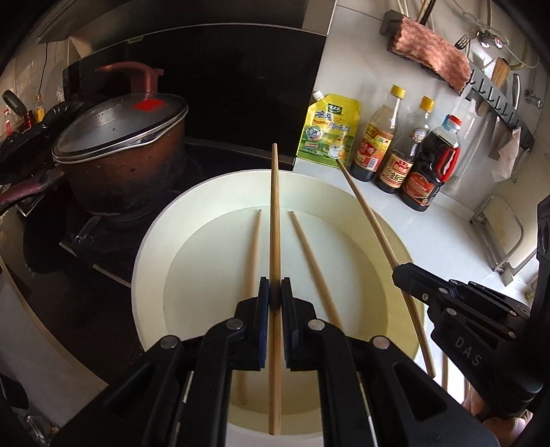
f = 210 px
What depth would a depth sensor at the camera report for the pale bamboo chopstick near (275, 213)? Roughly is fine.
It's 16 cm away.
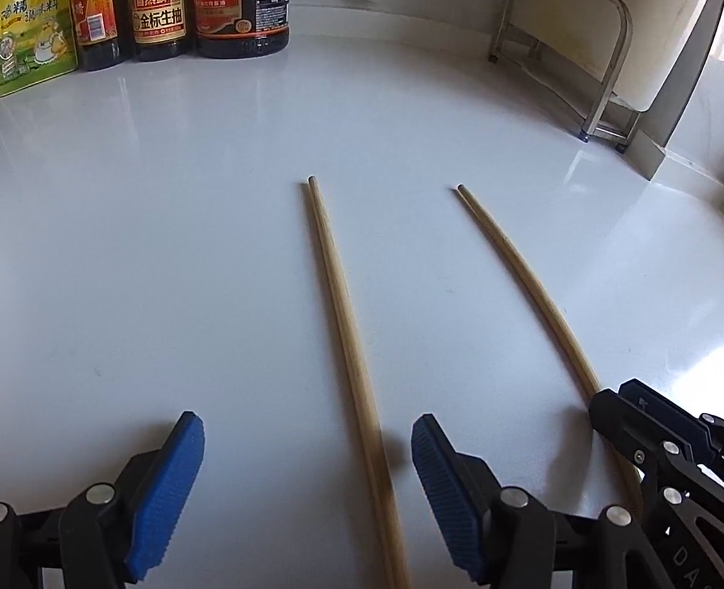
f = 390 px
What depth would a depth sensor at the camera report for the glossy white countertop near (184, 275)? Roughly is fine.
It's 15 cm away.
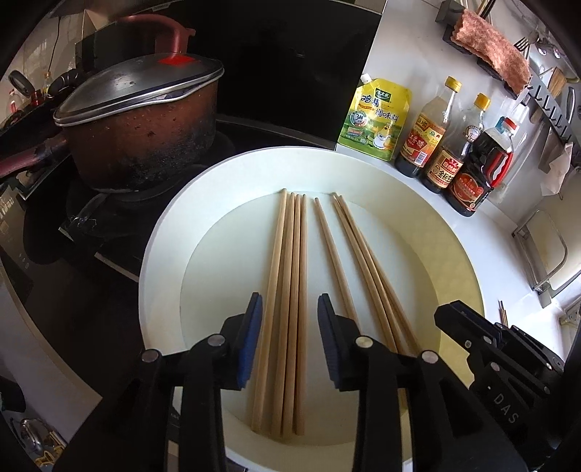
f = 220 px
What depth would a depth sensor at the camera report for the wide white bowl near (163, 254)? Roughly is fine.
It's 14 cm away.
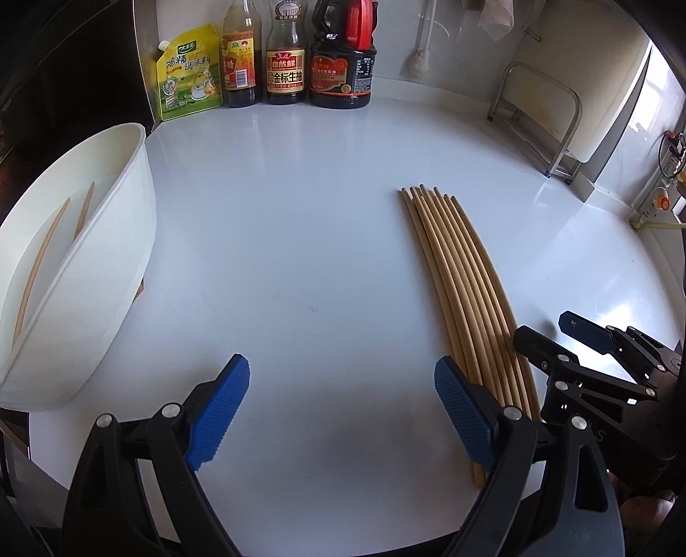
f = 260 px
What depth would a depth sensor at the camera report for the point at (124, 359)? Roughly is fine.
It's 13 cm away.
